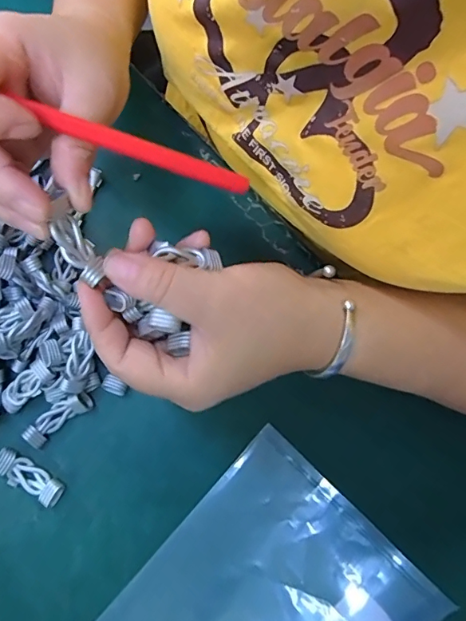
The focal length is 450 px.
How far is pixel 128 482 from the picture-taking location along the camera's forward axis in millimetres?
290

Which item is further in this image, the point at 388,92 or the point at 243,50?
the point at 243,50

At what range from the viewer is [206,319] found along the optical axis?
0.644 ft

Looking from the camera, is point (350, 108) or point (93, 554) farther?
point (93, 554)

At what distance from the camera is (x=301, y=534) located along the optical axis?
0.293 m

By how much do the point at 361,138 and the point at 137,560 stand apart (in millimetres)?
265

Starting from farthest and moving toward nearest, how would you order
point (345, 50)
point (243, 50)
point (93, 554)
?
point (93, 554)
point (243, 50)
point (345, 50)

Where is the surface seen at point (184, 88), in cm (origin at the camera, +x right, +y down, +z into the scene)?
(-2.8, -12.9, 24.6)

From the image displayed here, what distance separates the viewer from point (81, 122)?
7.12 inches

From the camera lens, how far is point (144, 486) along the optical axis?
0.952 ft

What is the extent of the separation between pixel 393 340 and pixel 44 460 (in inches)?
8.57

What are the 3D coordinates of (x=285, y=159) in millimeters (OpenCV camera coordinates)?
(25, -76, 222)

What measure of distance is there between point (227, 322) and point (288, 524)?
0.161 m

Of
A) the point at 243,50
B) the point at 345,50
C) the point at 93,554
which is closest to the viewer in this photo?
the point at 345,50

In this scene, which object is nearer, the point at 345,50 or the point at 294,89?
the point at 345,50

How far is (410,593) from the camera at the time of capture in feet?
0.943

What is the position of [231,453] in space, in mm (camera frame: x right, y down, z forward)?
(-3, 88, 302)

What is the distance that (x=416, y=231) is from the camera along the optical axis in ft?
0.616

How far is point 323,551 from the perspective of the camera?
290 millimetres

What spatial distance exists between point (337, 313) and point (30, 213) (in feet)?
0.469

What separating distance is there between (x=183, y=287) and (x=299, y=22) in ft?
0.381

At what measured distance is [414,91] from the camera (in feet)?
0.541

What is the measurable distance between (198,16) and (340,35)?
0.073 meters
